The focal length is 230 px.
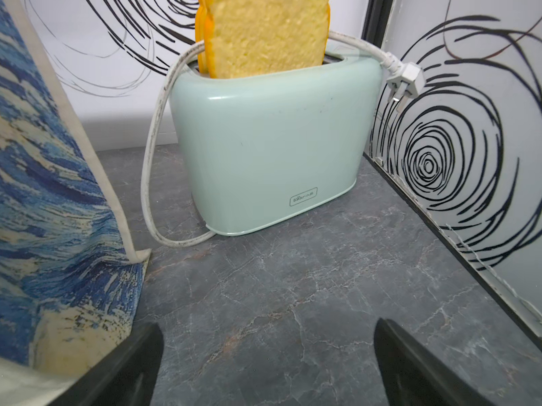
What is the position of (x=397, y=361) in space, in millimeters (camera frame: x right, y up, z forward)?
(45, -52, 81)

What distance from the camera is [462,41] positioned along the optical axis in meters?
0.28

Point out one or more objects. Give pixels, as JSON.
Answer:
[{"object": "toaster cable", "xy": [146, 168]}]

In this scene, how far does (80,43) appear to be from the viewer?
14.69 inches

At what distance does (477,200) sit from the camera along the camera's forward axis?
28.9 cm

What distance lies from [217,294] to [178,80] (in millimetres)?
187

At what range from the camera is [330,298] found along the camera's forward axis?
224mm

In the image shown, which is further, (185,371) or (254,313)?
(254,313)

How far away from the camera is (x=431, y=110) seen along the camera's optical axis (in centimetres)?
34.0

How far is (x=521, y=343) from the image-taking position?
0.640 feet

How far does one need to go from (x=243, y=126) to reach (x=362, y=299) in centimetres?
18.8

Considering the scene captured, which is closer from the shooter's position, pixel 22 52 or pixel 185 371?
pixel 22 52

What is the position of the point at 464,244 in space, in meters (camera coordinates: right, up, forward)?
(0.264, -0.053, 0.314)

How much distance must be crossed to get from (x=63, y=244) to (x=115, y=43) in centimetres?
36.7

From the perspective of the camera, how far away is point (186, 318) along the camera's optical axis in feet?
0.69

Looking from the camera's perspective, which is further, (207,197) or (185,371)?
(207,197)

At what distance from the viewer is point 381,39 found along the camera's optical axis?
41.5 centimetres

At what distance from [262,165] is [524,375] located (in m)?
0.26
